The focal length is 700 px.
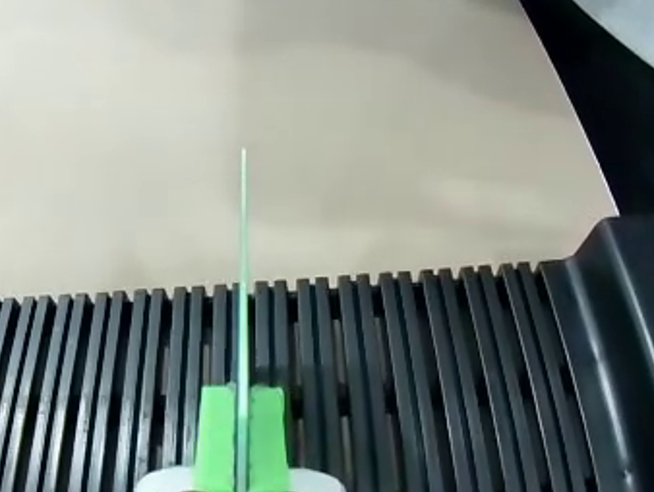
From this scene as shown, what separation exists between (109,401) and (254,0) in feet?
0.96

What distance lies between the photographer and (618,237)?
24.1 cm

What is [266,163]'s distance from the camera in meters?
0.33

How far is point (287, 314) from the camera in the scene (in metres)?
0.26

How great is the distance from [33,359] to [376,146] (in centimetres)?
18.9

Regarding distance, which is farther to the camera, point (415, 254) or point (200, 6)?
point (200, 6)

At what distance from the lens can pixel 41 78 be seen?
0.39 m

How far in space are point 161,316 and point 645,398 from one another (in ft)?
0.58

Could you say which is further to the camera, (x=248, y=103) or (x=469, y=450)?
(x=248, y=103)

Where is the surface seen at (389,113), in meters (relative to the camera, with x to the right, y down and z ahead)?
(0.033, -0.068, 0.352)

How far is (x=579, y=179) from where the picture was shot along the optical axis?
32.2cm

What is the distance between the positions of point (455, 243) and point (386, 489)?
0.405ft

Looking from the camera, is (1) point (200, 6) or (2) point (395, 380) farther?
(1) point (200, 6)

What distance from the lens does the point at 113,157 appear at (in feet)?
1.12

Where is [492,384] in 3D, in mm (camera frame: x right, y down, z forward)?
(58, 47, 233)

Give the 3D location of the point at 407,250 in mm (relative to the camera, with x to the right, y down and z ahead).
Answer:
(35, 2, 297)

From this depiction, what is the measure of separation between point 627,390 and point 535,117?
173 millimetres

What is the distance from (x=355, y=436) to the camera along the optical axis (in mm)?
224

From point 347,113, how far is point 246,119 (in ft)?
0.17

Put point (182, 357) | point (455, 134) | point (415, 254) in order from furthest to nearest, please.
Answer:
point (455, 134), point (415, 254), point (182, 357)

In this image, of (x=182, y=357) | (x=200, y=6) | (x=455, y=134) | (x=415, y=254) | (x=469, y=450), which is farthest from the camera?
(x=200, y=6)

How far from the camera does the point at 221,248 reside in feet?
0.99

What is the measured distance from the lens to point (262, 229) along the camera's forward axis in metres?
0.31
